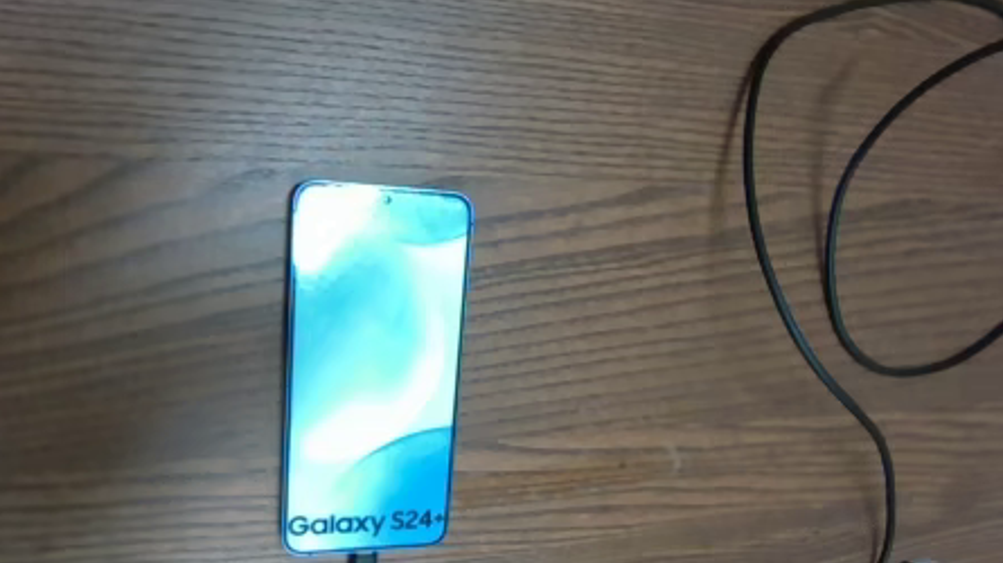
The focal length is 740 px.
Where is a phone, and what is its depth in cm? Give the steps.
Position in the image: (377, 237)
Opposite edges: (365, 547), (383, 187)
Size in the image = √((383 - 365)² + (547 - 187)²) = 360 px
Actual size ≈ 15.6 cm
Distance = focal length × actual size / size in the image = 740 × 15.6 / 360 = 32.1 cm
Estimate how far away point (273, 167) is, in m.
0.29
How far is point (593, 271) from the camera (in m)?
0.34
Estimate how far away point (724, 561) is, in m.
0.41
